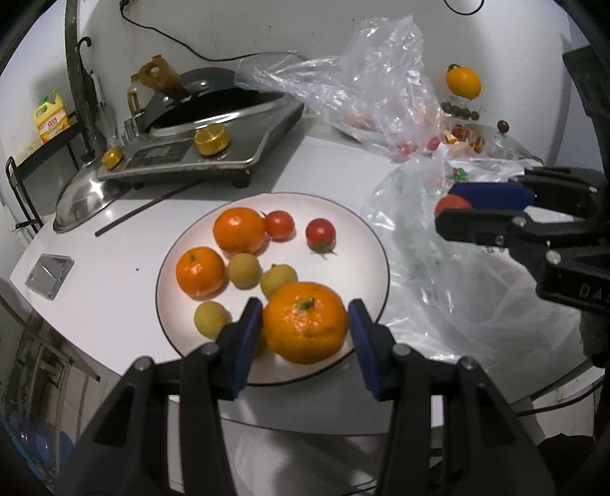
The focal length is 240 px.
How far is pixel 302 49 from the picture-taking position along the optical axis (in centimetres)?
46.8

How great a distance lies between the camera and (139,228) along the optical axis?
0.26 meters

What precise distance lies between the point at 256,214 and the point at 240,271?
5.1 centimetres

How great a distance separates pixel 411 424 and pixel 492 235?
8.8 centimetres

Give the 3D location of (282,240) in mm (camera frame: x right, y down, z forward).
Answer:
(-19, -6, 216)

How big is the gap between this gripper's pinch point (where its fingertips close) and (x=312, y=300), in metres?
0.03

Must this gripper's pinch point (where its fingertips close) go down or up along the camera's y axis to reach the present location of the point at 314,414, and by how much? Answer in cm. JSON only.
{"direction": "down", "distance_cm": 6.8}

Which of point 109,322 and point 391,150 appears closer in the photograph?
point 109,322

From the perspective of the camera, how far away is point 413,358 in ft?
0.23

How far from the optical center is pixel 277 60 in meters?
0.38

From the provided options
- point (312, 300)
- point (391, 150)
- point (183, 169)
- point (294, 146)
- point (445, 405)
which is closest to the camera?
point (445, 405)

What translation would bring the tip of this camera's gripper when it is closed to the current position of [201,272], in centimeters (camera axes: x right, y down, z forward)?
(-7.3, -1.7, 2.6)

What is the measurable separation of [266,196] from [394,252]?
0.13 meters

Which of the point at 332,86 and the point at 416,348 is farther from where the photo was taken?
the point at 332,86

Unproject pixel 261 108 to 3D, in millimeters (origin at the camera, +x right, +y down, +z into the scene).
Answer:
(-65, -212, 311)

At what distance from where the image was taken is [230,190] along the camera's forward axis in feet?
1.00

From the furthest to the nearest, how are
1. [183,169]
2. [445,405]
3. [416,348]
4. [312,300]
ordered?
1. [183,169]
2. [416,348]
3. [312,300]
4. [445,405]

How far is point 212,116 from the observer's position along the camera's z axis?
287 millimetres

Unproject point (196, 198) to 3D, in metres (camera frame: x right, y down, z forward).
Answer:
(-0.148, -0.066, 0.295)

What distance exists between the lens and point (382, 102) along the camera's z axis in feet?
1.03

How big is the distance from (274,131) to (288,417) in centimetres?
30.7

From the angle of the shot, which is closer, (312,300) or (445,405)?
(445,405)

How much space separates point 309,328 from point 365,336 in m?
0.03

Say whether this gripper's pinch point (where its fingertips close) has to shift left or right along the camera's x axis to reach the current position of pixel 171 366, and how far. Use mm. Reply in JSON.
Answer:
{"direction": "left", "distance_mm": 47}

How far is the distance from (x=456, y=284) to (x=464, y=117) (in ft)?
1.80

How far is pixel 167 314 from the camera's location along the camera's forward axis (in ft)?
0.46

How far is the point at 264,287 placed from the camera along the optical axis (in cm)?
15.8
